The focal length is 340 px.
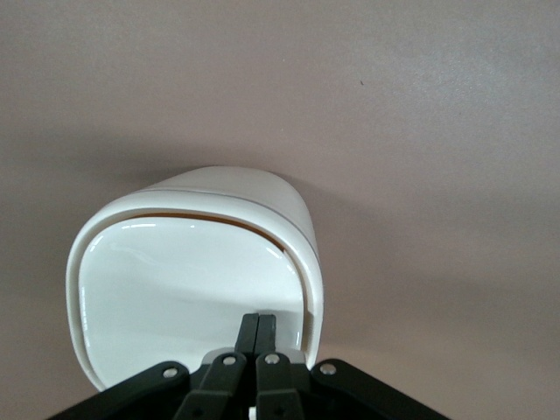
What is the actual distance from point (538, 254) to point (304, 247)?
242 mm

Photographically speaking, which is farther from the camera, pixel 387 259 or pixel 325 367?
pixel 387 259

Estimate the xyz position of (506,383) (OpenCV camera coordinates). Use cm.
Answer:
(21.1, 16.4, 31.7)

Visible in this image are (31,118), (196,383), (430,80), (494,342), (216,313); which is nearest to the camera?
(196,383)

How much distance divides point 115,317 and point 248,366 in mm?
79

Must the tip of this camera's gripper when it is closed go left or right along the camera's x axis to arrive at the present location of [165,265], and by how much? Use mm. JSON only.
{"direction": "left", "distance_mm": 42}

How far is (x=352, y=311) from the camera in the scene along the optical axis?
30.4cm

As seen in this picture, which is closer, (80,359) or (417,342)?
(80,359)

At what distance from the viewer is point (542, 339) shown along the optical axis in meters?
0.30

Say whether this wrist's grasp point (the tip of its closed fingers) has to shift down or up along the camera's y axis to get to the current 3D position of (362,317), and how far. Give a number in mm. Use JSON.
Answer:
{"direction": "down", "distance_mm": 43}

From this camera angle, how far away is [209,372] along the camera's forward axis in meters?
0.10

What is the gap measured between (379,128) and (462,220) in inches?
4.07

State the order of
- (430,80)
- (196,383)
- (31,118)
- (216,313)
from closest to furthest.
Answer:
(196,383) < (216,313) < (430,80) < (31,118)

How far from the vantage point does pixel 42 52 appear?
0.842ft

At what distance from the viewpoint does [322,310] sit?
0.517 feet

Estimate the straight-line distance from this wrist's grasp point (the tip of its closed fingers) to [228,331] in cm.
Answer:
1.6

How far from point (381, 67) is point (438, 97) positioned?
0.161 ft

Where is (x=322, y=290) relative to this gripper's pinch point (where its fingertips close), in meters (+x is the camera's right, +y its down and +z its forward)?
(0.028, -0.016, 0.002)

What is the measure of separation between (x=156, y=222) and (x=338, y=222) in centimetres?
17.0

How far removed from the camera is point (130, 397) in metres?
0.09

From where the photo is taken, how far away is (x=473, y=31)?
23.7 centimetres

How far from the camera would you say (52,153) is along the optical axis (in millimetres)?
278

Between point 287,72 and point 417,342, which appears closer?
point 287,72

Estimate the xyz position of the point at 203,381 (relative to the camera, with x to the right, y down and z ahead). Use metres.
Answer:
(-0.024, 0.050, 0.098)

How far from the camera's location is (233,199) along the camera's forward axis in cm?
15.2

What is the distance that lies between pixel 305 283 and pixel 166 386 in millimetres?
72

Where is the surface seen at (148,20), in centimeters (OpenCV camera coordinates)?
(-10.0, -14.1, 24.7)
